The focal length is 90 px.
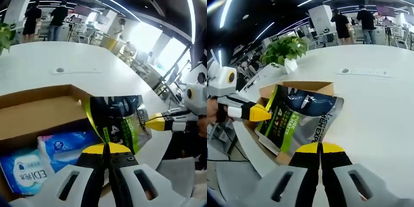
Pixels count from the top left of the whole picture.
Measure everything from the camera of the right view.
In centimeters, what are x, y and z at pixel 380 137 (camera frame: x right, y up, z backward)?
(18.2, -9.1, -18.2)

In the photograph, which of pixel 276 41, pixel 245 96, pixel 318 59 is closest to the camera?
pixel 276 41

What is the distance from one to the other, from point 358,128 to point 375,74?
0.935 ft

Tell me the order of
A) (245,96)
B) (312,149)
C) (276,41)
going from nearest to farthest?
(312,149) → (276,41) → (245,96)

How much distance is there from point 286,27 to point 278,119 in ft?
22.522

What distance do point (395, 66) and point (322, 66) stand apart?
1.534ft

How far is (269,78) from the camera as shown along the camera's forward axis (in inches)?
34.36

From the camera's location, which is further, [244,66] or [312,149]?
[244,66]

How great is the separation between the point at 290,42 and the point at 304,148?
27.23 inches

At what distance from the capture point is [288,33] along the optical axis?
4843mm

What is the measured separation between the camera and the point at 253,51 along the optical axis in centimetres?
482.0

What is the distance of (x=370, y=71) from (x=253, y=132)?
60.5 cm

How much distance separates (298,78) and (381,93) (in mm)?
474

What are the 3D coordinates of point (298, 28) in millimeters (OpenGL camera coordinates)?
(-962, 4892, -4609)

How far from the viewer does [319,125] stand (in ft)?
0.443

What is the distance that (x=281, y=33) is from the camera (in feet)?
15.721

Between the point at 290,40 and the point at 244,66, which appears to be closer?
the point at 290,40

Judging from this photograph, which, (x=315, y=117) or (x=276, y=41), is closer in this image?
(x=315, y=117)

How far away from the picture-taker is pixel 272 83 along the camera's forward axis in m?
0.718

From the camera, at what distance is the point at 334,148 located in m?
0.085

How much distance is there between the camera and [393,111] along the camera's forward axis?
0.203 m

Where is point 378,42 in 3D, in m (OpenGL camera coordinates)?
(1.876, 1.765, -1.670)

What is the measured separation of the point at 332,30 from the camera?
9.080 ft
